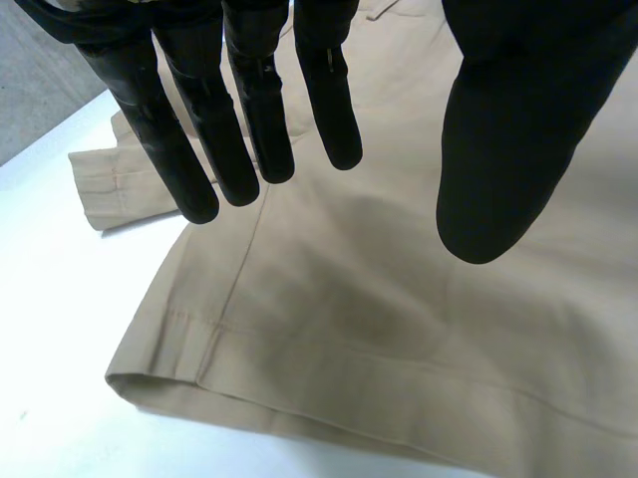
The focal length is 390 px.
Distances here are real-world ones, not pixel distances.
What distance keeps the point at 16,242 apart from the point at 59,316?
177 millimetres

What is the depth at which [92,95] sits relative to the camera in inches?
28.43

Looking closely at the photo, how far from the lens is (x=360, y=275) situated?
8.44 inches

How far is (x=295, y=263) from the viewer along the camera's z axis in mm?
231

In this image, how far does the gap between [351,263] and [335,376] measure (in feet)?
0.206

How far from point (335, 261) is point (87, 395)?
17.6cm

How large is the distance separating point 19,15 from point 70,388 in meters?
0.671

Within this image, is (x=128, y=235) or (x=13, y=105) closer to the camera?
(x=128, y=235)

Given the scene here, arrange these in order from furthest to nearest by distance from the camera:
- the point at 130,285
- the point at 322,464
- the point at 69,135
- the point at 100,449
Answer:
the point at 69,135, the point at 130,285, the point at 100,449, the point at 322,464

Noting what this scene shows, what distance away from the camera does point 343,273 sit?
21.8 cm

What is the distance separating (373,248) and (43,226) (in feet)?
1.254

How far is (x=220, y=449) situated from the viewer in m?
0.189

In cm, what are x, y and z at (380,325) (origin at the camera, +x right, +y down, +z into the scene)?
(3.0, 4.2, 19.6)

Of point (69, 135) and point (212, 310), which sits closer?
point (212, 310)

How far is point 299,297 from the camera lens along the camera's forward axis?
0.714 ft

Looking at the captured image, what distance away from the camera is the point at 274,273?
231 millimetres

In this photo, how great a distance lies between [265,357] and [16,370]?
207 mm

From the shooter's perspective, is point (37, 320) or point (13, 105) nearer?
point (37, 320)

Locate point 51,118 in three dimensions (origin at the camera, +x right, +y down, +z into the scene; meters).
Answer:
(-0.479, -0.222, 0.691)

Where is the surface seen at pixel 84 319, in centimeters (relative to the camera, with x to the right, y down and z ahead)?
(-17.6, 5.7, 29.0)

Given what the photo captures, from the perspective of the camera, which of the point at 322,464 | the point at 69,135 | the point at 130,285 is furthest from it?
the point at 69,135

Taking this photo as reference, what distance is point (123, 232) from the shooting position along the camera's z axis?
1.126 ft

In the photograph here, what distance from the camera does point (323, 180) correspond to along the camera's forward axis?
0.262 meters
